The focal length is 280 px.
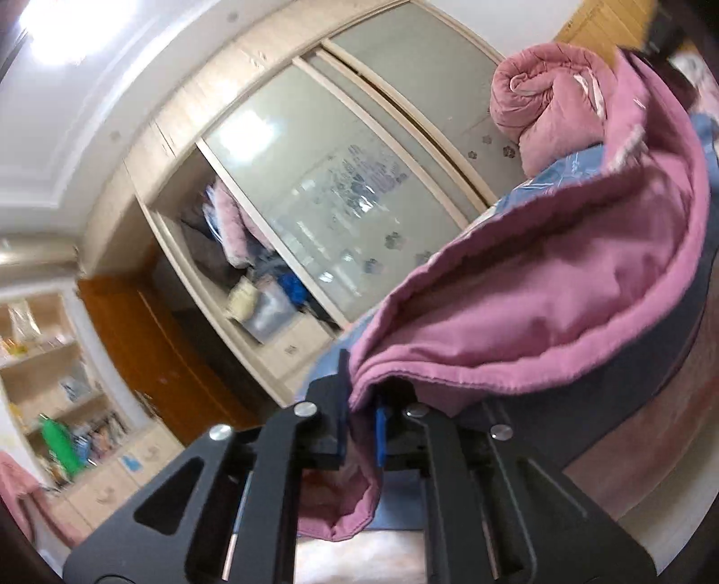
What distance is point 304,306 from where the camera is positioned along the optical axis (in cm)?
144.3

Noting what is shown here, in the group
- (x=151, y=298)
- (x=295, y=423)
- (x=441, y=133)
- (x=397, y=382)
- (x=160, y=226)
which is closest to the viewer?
(x=295, y=423)

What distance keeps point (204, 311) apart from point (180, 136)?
1.15 meters

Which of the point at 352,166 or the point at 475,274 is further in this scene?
the point at 352,166

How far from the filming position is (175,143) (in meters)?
1.31

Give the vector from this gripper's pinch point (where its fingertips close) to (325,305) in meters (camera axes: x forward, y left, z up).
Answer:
(1.237, 0.171, -0.063)

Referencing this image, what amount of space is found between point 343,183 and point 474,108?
86.7cm

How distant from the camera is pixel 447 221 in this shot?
1.30m

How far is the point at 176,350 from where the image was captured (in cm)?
191.7

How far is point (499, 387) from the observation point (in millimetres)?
70

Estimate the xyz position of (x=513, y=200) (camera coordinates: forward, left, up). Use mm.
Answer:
(955, -620, 345)

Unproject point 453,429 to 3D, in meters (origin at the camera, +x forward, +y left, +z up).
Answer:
(0.063, -0.024, -0.038)

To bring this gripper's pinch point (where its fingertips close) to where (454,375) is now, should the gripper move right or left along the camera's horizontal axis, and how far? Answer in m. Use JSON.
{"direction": "right", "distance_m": 0.028}

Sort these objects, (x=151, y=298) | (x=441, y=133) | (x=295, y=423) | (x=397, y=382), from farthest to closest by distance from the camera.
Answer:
(x=151, y=298), (x=441, y=133), (x=397, y=382), (x=295, y=423)

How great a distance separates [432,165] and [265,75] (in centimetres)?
114.2

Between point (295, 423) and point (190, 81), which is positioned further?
point (190, 81)

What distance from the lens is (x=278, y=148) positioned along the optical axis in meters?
1.31

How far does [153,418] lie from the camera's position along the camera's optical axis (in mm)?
1264

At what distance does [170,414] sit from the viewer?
1420 mm

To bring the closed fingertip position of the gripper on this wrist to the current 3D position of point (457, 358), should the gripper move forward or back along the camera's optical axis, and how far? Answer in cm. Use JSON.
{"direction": "back", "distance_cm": 4.6}

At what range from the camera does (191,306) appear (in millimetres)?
2200

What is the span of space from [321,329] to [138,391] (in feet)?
4.50

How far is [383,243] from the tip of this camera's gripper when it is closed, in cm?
123.3

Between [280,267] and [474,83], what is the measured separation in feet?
5.10

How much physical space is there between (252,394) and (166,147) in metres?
2.29

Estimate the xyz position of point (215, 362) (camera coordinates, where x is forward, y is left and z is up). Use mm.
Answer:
(2366, 1407, -744)

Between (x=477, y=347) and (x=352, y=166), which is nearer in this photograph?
(x=477, y=347)
